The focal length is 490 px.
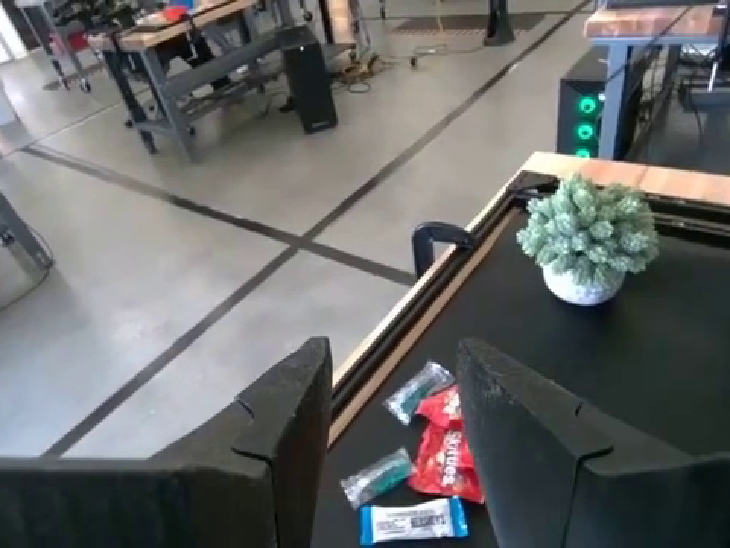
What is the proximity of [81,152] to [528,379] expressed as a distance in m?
4.750

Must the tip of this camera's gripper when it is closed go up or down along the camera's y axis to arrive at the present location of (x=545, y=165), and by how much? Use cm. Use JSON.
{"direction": "up", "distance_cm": 21.3}

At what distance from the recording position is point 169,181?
3.317 meters

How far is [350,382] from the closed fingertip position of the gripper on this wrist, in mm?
482

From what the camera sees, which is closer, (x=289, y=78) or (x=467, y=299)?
(x=467, y=299)

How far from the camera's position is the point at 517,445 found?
0.249 feet

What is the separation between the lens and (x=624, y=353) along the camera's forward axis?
550 mm

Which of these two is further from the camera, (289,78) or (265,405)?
(289,78)

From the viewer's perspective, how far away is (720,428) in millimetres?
465

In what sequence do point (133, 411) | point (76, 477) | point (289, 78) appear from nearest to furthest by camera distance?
point (76, 477), point (133, 411), point (289, 78)

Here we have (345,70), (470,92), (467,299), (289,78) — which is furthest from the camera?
(345,70)

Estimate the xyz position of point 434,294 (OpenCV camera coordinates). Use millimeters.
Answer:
(94, 28, 678)

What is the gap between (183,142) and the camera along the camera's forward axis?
3.396 metres

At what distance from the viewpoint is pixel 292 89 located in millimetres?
3356

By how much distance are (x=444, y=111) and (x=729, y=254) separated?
3.016m

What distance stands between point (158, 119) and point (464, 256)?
355.3 cm

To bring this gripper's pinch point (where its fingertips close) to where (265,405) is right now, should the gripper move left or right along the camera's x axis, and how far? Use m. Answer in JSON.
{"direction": "left", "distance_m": 0.022}

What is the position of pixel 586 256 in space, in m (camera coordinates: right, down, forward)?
(0.248, -0.019, 0.555)

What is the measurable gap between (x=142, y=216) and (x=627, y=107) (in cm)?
262.9

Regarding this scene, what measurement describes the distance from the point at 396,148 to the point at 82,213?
2090 mm

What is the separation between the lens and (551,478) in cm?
6.6

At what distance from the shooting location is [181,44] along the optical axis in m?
3.285

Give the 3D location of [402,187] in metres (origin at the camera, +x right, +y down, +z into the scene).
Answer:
(0.203, -0.472, 2.723)

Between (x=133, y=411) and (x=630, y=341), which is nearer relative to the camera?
(x=630, y=341)

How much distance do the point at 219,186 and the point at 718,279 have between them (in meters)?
2.922

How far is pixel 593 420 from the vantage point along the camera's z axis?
6.9 centimetres

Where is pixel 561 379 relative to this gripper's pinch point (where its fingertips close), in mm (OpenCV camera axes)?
(208, 96, 432)
